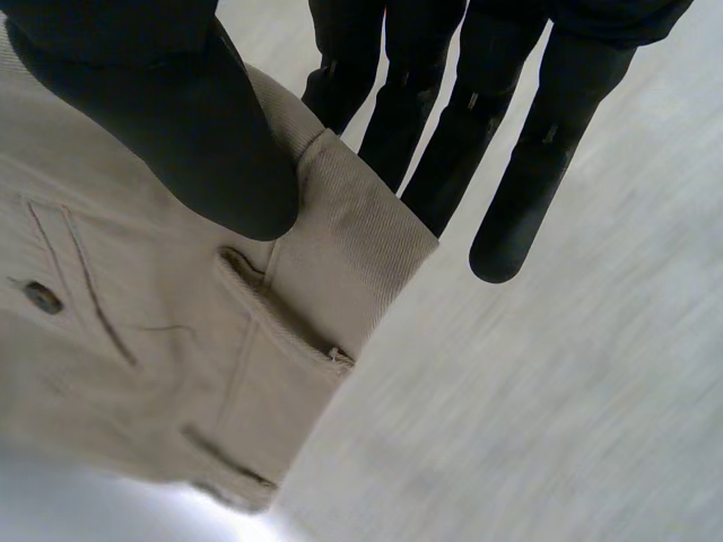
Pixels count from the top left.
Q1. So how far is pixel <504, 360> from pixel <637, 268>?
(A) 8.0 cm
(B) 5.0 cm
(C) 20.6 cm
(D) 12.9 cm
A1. C

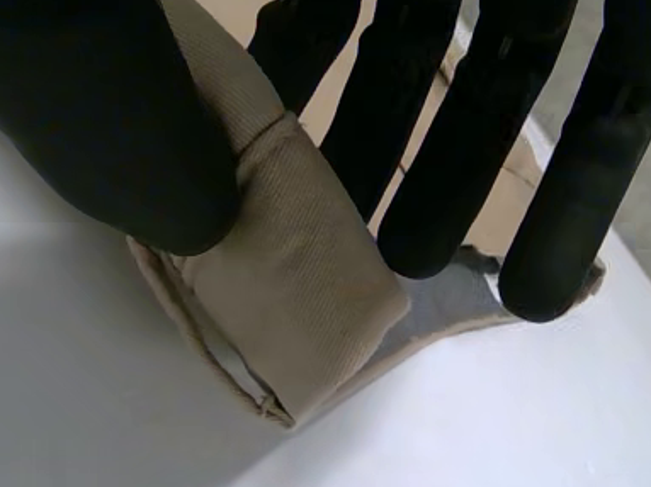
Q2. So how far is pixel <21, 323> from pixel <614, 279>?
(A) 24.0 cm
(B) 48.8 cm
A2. B

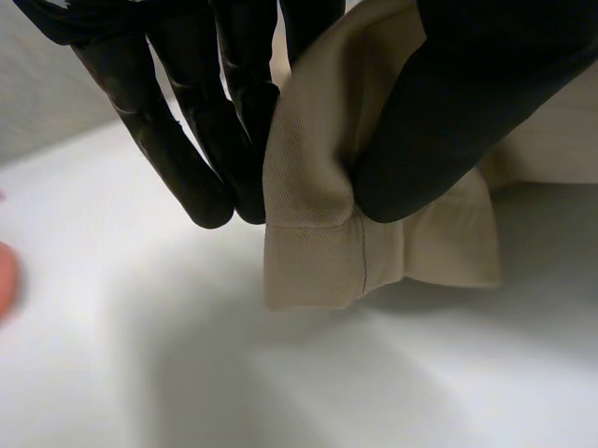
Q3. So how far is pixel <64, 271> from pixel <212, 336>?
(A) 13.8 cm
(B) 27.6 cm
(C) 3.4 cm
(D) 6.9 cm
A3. A

